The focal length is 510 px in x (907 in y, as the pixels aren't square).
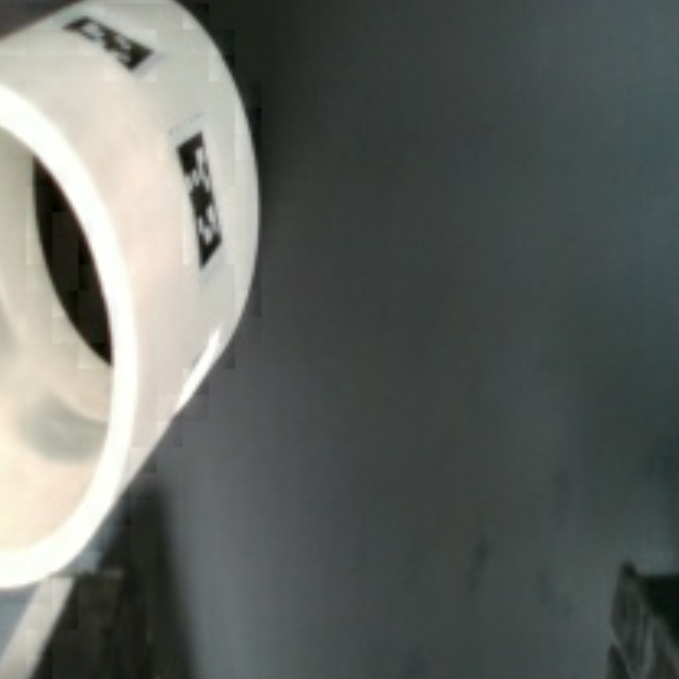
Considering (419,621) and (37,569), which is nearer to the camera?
(37,569)

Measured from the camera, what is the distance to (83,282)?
7.80 inches

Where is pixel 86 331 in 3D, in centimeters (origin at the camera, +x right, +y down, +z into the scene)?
(-9.8, -0.2, 20.1)

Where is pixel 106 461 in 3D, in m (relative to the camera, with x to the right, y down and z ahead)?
(-0.048, 0.014, 0.106)

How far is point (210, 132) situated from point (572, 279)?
0.15 m

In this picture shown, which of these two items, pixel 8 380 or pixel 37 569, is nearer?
pixel 37 569

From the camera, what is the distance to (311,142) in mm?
197

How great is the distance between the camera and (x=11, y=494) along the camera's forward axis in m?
0.13

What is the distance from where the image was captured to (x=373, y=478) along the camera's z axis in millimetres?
222

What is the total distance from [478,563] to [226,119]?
0.15 m

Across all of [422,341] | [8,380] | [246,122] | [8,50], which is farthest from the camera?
[422,341]

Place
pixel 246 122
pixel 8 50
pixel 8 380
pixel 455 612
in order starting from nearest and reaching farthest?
pixel 8 50 → pixel 8 380 → pixel 246 122 → pixel 455 612

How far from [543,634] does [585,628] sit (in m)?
0.02

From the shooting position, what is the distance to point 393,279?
208 mm

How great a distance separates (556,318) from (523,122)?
0.158ft

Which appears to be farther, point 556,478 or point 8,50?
point 556,478

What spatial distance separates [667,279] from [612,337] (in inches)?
1.00

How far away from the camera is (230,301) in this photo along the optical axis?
17.2 cm

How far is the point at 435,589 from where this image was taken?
23.2 centimetres

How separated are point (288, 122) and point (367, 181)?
0.107ft

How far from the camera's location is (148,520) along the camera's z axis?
0.729 ft

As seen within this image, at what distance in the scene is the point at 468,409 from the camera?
0.22 meters

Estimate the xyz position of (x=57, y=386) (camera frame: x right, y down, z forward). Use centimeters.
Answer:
(-9.3, 0.9, 17.1)
